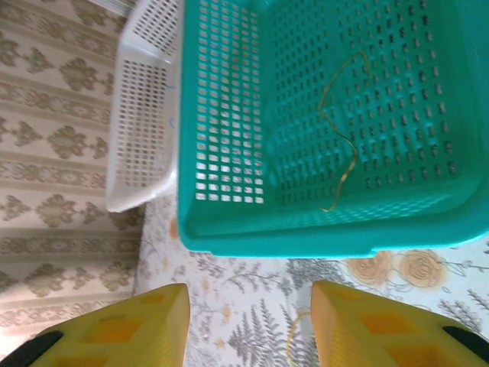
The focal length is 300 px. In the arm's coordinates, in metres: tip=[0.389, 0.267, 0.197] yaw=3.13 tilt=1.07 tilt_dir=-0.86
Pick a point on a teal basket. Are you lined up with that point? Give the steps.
Teal basket: pixel (263, 160)
Spot straight below the gripper: (451, 277)
Gap right in the image ≈ -0.162 m
Gap up in the image ≈ 0.129 m
Image right, in the arm's axes = (cos(yaw), sin(yaw)) = (cos(3.13), sin(3.13)) = (-1.000, 0.012)
Image up, in the arm's axes = (-sin(yaw), cos(yaw)) = (-0.012, -1.000)
Move = gap right × image right + gap up × image up = -0.162 × (-1.000, 0.012) + 0.129 × (-0.012, -1.000) = (0.160, -0.131) m
Target = tip + move = (0.389, 0.267) + (0.160, -0.131) = (0.549, 0.136) m
Length of the move = √(0.160² + (-0.131)²) = 0.207 m
Lined up (within 0.02 m)? 0.207 ≥ 0.02, so no
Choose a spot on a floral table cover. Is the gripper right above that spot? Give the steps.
Floral table cover: pixel (247, 301)
Spot straight below the gripper: (451, 277)
Gap right in the image ≈ -0.222 m
Gap up in the image ≈ -0.028 m
Image right, in the arm's axes = (cos(yaw), sin(yaw)) = (cos(3.13), sin(3.13)) = (-1.000, 0.012)
Image up, in the arm's axes = (-sin(yaw), cos(yaw)) = (-0.012, -1.000)
Move = gap right × image right + gap up × image up = -0.222 × (-1.000, 0.012) + (-0.028) × (-0.012, -1.000) = (0.222, 0.025) m
Target = tip + move = (0.389, 0.267) + (0.222, 0.025) = (0.611, 0.292) m
Length of the move = √(0.222² + 0.025²) = 0.223 m
Lined up (within 0.02 m)? 0.223 ≥ 0.02, so no
